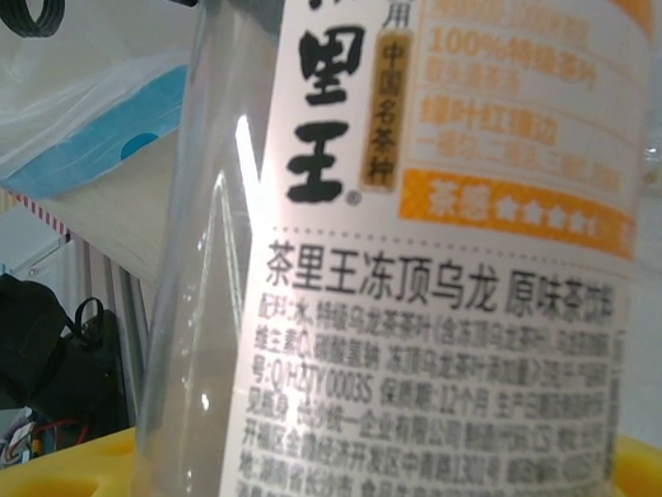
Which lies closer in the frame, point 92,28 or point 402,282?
point 402,282

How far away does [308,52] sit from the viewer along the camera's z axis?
0.054m

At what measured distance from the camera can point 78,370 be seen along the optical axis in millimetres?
431

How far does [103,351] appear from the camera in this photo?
494mm

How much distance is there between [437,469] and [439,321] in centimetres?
1.4

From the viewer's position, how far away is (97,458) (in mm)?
72

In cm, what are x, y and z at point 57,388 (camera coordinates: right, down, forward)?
(-23.1, 11.8, 41.7)

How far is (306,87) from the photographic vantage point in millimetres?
53

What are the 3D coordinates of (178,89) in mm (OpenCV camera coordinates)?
(-84, -88, 276)

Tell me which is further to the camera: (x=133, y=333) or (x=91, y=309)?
(x=91, y=309)

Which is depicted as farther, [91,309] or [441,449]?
[91,309]

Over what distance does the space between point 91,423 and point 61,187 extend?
0.244 meters

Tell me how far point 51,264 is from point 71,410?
11.86 inches

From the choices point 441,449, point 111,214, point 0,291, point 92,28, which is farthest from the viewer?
point 0,291

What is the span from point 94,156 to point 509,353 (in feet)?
0.957

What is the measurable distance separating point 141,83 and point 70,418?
1.047 feet

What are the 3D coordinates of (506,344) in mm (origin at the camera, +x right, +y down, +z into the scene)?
(17, 10, 50)

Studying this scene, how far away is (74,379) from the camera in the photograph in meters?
0.428

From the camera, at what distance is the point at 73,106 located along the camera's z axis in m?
0.272

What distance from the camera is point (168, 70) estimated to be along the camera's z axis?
27.1 centimetres

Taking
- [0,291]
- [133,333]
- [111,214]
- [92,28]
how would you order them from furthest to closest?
[133,333] → [0,291] → [111,214] → [92,28]

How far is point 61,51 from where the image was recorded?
27.4 cm

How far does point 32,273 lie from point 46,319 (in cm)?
33.3
